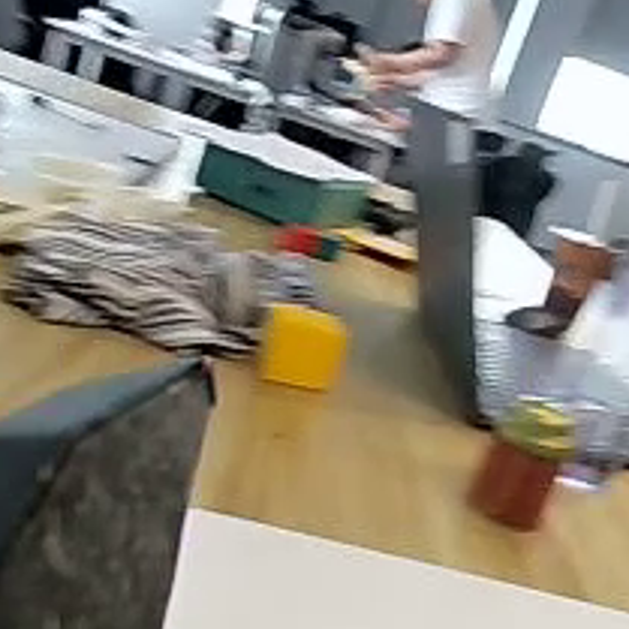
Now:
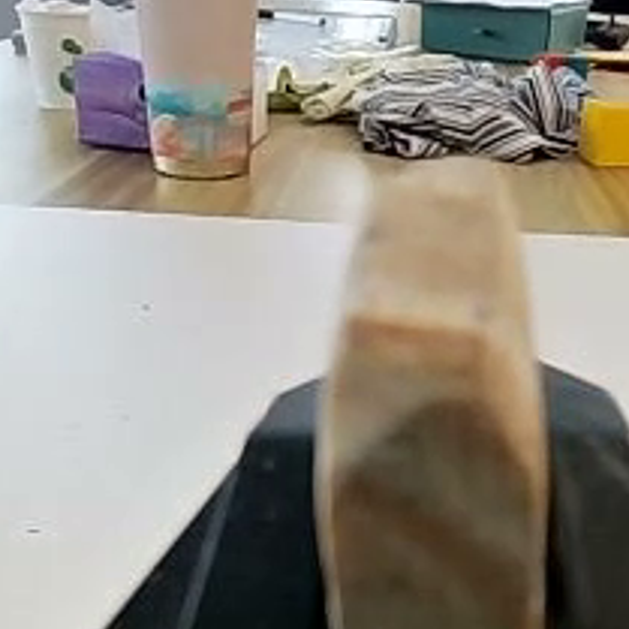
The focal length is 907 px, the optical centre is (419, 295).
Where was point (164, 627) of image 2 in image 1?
on the gripper
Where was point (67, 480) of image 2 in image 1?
out of view
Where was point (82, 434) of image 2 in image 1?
out of view
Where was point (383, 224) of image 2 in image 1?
moved
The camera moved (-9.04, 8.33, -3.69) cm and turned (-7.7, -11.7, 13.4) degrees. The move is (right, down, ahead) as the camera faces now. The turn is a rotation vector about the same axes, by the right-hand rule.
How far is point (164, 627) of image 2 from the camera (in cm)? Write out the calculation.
In image 1: it moves with the camera, so can't triangulate
Depth ~ 6.0 cm
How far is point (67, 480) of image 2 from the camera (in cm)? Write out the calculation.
In image 1: out of view, so can't triangulate
Depth ~ 22.7 cm
